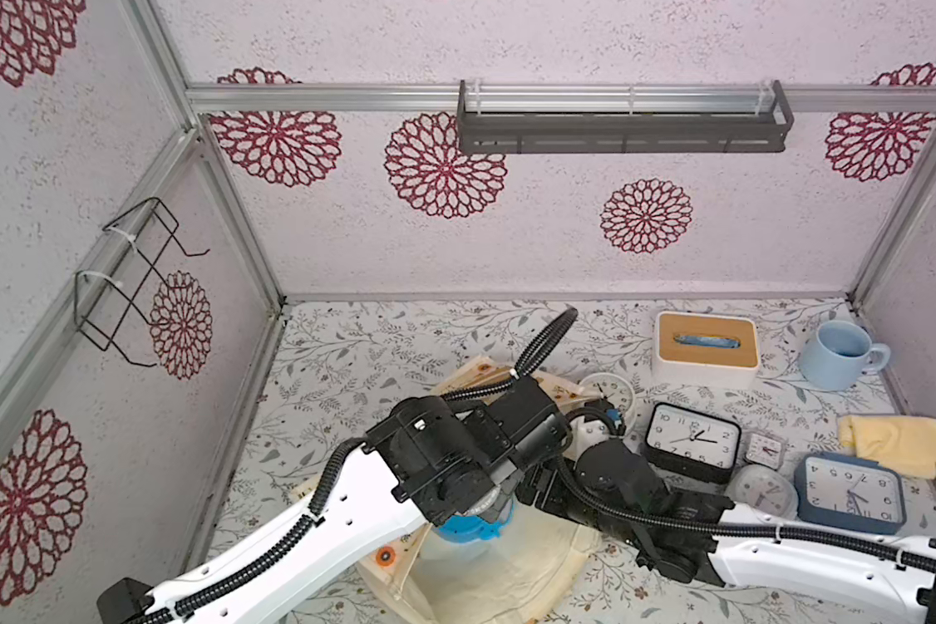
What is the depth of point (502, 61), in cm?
91.5
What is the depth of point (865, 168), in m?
1.067
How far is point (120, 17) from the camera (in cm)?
83.0
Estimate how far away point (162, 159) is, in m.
0.903
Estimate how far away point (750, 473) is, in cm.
96.3
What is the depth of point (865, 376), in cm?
111.6
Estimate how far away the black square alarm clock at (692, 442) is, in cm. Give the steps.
Edges: (646, 426), (738, 457)
Actual size ≈ 15.1 cm
Apparent size = √((738 − 646)² + (457 − 426)²) = 97 px
Focal length ≈ 620 px
Distance from the camera = focal length × actual size ÷ apparent size = 620 × 15.1 ÷ 97 = 96.5 cm
